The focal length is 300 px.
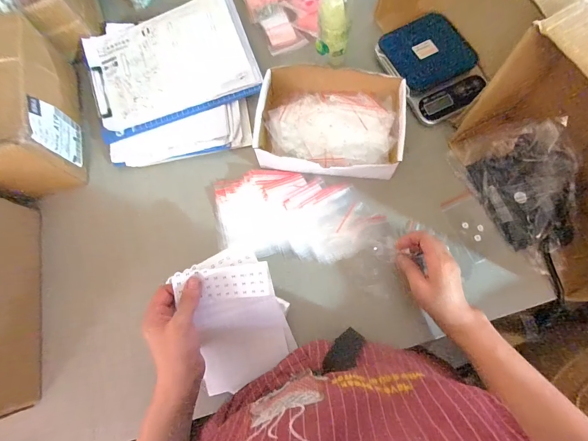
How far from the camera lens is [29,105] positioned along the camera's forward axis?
466 mm

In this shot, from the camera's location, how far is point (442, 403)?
0.782 ft

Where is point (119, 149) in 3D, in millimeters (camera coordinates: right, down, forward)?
(-310, -127, 554)

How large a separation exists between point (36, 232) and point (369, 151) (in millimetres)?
578

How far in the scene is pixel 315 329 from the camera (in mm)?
476

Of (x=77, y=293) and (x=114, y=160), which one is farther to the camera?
(x=114, y=160)

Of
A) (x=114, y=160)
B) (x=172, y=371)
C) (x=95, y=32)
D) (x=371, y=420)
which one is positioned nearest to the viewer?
(x=371, y=420)

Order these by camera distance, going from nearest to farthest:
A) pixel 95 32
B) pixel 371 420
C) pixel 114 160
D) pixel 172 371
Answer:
pixel 371 420, pixel 172 371, pixel 114 160, pixel 95 32

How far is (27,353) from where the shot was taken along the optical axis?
0.485m

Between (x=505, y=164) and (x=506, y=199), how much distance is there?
0.183 feet

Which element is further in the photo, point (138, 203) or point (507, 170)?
point (138, 203)

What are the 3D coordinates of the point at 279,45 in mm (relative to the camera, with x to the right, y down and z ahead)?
(-27, -350, 611)

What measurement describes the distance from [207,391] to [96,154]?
44.8 cm

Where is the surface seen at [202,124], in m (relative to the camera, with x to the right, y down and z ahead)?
(-0.166, -0.176, 0.562)

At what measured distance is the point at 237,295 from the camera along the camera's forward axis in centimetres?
42.2

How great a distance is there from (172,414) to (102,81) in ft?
1.904

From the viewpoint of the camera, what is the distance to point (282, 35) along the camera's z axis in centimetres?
61.2

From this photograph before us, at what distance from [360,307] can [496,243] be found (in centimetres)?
24.3

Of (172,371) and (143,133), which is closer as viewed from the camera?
(172,371)

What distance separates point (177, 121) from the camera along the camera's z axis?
0.565 m

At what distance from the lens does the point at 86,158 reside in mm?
554

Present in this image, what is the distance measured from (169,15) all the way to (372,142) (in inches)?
18.27

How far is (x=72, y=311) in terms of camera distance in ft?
1.608
